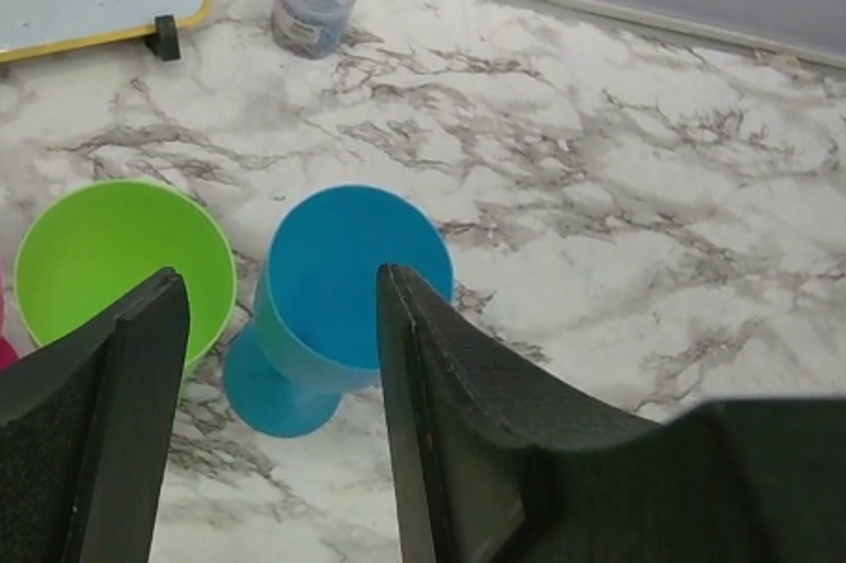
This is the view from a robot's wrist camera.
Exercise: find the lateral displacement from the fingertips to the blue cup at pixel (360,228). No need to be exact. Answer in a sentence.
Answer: The TCP must translate sideways to align with the blue cup, by 1 inch to the right.
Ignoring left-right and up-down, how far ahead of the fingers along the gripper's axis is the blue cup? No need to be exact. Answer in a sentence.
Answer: Along the gripper's pointing direction, the blue cup lies ahead of the fingertips by 5 inches.
